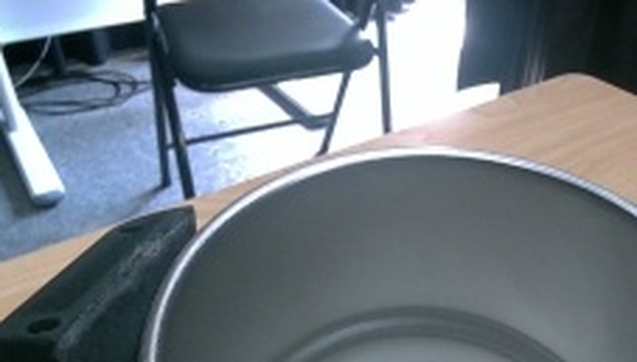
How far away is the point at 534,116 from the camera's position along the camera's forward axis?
54.3 centimetres

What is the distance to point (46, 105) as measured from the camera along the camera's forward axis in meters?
1.907

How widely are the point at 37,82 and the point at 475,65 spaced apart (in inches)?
52.52

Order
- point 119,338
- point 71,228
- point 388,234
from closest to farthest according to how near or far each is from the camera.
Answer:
1. point 119,338
2. point 388,234
3. point 71,228

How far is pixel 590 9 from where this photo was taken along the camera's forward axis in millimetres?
1489

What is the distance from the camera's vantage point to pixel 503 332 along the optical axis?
0.097m

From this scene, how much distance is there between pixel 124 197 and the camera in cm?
151.4

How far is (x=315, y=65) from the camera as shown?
111.9 centimetres

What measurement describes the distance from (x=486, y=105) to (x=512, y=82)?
105.5 cm

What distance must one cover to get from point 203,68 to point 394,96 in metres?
0.973

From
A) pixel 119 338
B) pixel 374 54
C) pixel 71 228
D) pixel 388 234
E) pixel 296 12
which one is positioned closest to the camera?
pixel 119 338

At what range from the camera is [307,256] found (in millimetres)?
91

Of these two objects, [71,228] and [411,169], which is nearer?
[411,169]

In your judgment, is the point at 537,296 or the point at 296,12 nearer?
the point at 537,296

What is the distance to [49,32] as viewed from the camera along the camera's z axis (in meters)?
1.682

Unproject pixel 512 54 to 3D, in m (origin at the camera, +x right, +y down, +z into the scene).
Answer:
(0.489, -0.317, 1.509)

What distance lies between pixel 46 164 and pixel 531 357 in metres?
1.621

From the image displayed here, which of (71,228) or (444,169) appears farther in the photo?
(71,228)

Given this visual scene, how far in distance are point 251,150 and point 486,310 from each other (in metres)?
1.588

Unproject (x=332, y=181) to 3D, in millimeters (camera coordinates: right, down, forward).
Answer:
(2, 0, 89)

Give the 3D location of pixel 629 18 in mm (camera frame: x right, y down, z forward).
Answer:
(768, -402, 1449)

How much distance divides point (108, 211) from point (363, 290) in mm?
1460

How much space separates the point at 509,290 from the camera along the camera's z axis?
95 millimetres
